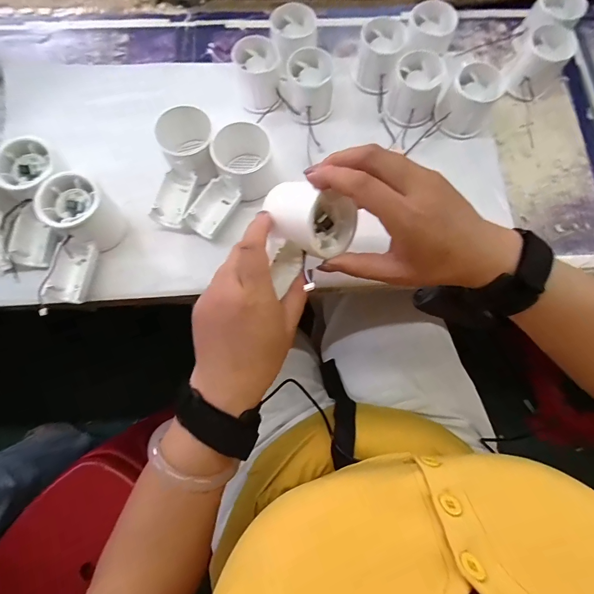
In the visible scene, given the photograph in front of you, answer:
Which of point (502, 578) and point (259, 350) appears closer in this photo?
point (502, 578)

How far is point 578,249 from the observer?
36.2 centimetres

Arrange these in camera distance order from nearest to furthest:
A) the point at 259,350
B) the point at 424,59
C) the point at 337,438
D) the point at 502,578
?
the point at 502,578
the point at 259,350
the point at 337,438
the point at 424,59

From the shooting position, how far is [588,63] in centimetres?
42.4

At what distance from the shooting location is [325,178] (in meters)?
0.234

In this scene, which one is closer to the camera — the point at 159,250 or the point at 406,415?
the point at 159,250

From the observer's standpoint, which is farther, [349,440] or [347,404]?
[347,404]

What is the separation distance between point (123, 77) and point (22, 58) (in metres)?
0.122

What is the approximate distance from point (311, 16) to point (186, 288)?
0.332 metres

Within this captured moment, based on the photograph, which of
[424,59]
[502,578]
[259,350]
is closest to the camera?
[502,578]

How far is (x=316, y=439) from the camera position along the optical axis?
358 millimetres

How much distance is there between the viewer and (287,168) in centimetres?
38.8

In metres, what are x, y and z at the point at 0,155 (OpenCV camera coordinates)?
(-0.281, -0.134, 0.323)

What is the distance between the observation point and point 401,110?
380mm

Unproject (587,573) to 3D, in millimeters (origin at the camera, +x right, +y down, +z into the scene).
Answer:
(144, 137, 169)

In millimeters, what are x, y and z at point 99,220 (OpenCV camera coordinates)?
(-192, -74, 332)

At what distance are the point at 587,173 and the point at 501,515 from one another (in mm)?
385

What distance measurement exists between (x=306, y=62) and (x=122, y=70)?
0.224 meters

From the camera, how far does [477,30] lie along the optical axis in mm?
430

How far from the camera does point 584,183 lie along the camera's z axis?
382mm

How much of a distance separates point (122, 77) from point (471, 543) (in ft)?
1.786

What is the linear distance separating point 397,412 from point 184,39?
0.524 meters

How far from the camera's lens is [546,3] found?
0.389m
